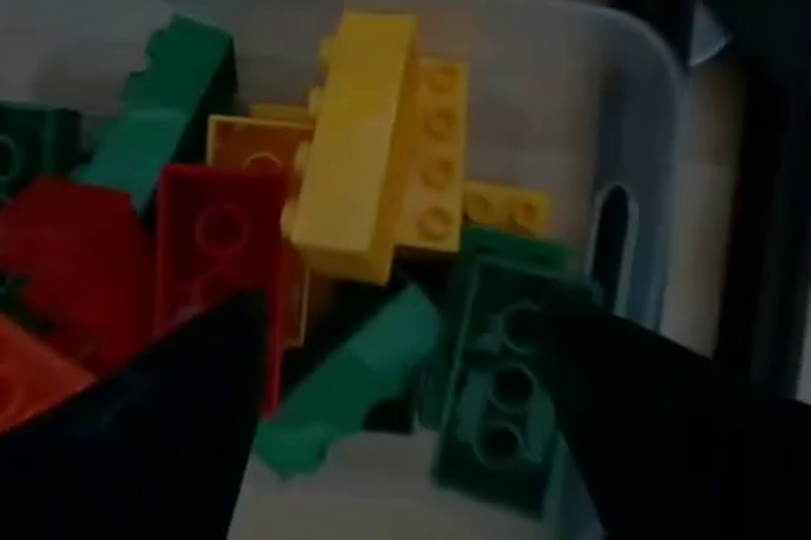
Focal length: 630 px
- In this photo, which edge of the yellow brick at pixel (430, 223) faces toward the green studded brick at pixel (8, 142): right or left?
(A) left
(B) right
- A
- Would taping a card over the left half of the image leave the green studded brick at pixel (8, 142) mostly uncovered?
(A) yes
(B) no
- B
